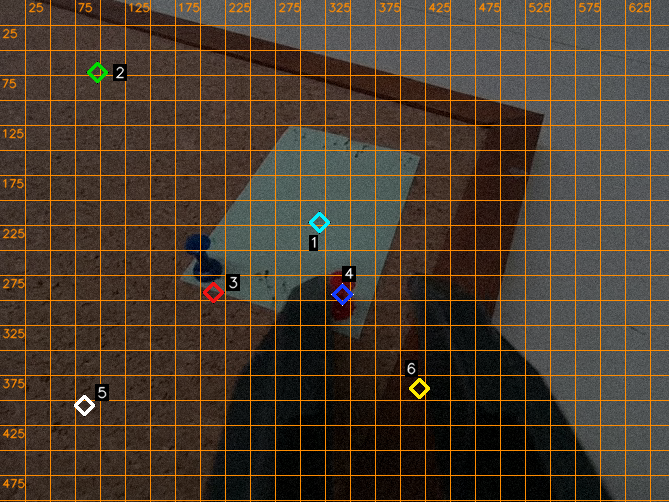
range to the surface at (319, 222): 12.3cm.
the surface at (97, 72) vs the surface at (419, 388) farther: The surface at (97, 72).
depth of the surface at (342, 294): 10.0cm.
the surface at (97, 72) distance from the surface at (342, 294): 15.2cm.
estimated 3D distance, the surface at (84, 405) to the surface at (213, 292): 3.7cm.
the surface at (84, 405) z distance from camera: 8.8cm.
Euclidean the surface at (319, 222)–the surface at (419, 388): 5.6cm.
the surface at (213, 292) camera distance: 10.7cm.
